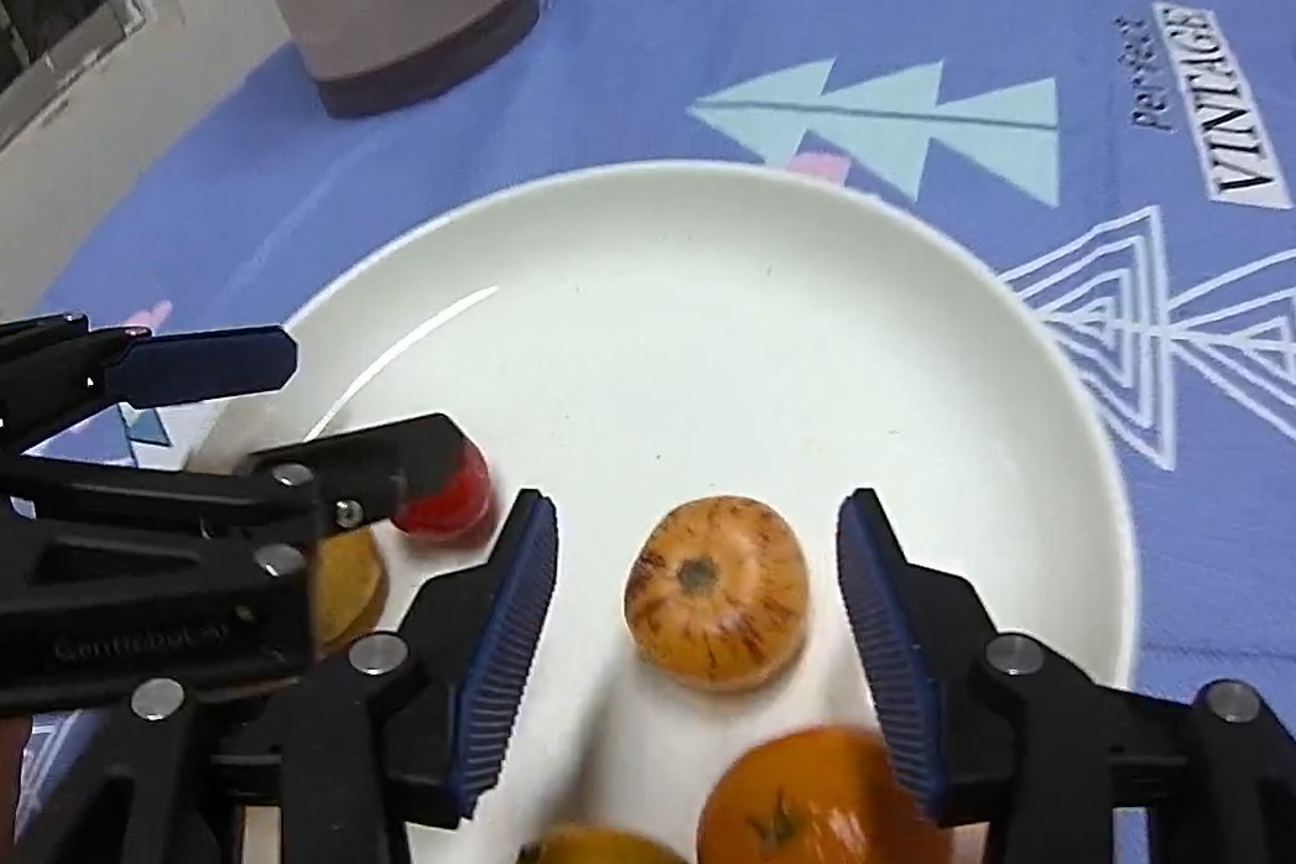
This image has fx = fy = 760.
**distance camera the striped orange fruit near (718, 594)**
14.3cm

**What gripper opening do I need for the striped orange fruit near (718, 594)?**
3.8cm

